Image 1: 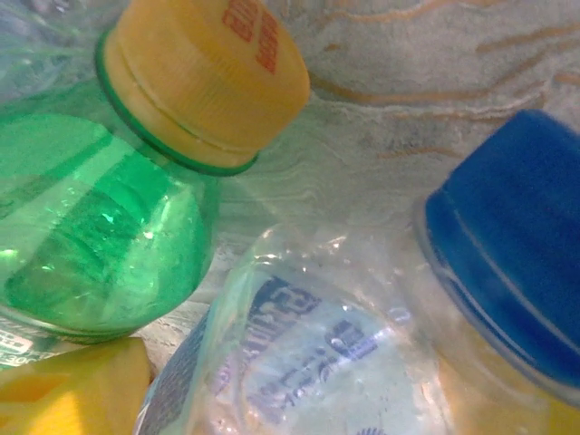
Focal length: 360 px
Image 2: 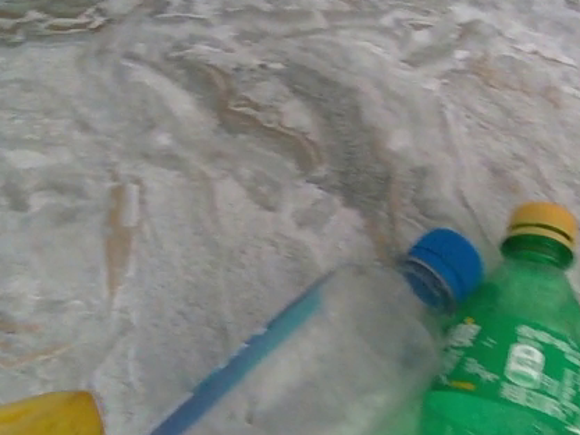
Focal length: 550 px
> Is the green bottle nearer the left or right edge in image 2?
right
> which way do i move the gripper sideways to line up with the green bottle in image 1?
left
